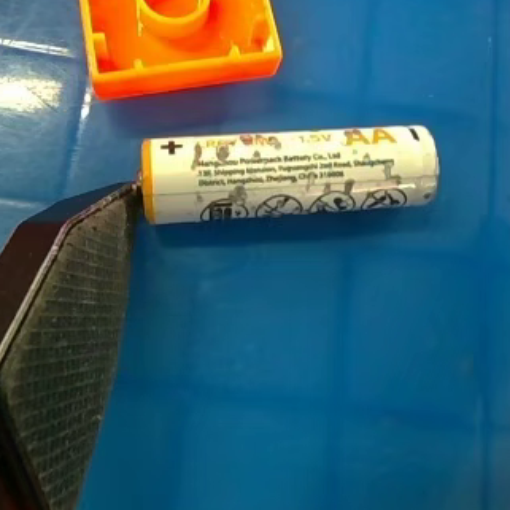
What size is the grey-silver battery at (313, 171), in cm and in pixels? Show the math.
Physical size ≈ 4.8 cm
Opposite edges: (142, 182), (437, 164)
Size in the image = √((437 − 142)² + (182 − 164)²) = 296 px
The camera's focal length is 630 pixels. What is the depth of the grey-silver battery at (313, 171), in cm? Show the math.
Distance = focal length × physical size ÷ size in the image = 630 × 4.8 ÷ 296 = 10.2 cm
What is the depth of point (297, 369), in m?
0.104
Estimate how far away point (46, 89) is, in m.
0.111
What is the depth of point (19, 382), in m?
0.060
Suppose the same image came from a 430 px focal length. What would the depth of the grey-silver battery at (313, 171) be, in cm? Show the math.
Distance = focal length × physical size ÷ size in the image = 430 × 4.8 ÷ 296 = 7.0 cm
